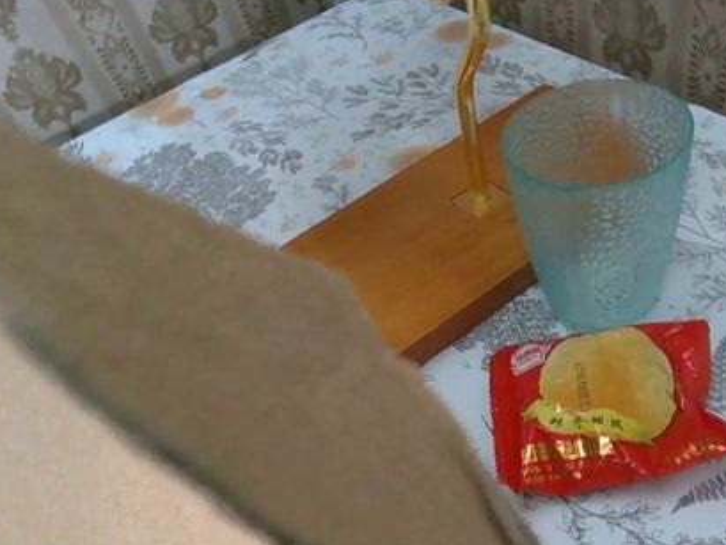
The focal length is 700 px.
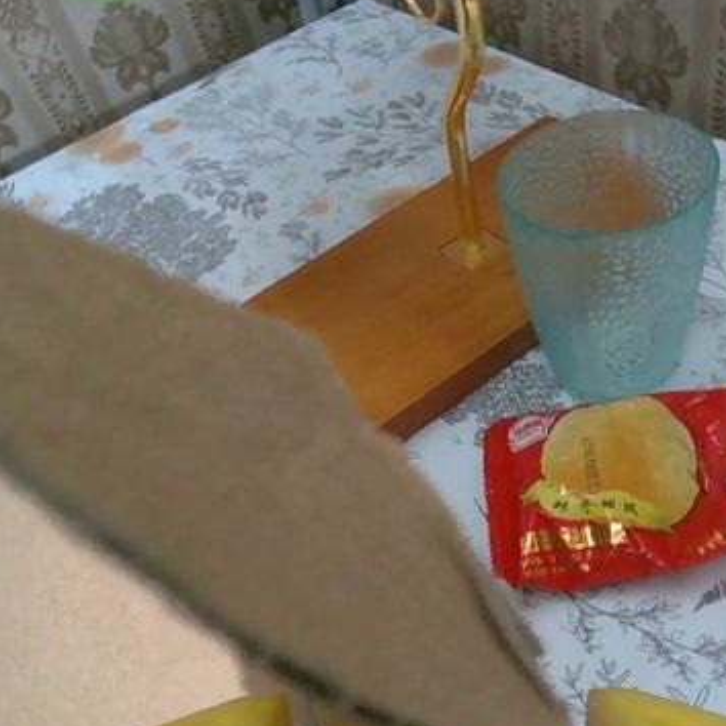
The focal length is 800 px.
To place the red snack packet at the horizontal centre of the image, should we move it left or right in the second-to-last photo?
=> left
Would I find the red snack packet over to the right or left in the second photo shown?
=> right
